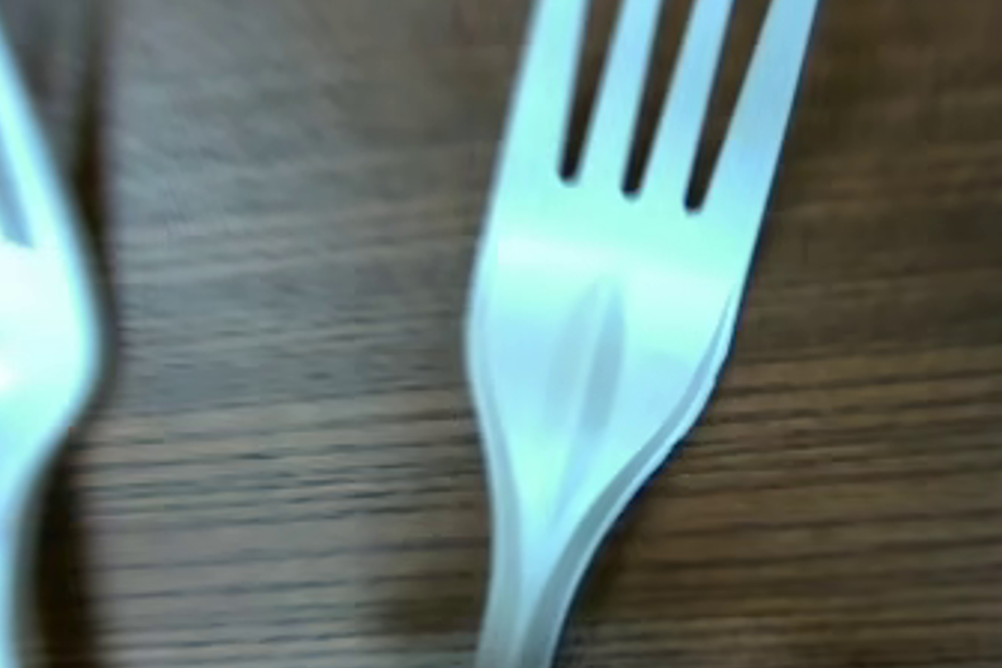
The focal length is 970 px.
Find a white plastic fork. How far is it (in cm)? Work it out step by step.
Location: (609, 272)
Edges: (470, 353), (702, 410)
Size in pixels = sqrt((702 - 470)**2 + (410 - 353)**2) = 239 px
True size ~ 2.5 cm
Depth = focal length * true size / size in pixels = 970 * 2.5 / 239 = 10.1 cm
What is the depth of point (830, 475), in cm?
10.4
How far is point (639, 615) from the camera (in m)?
0.109
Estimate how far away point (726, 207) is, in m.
0.098
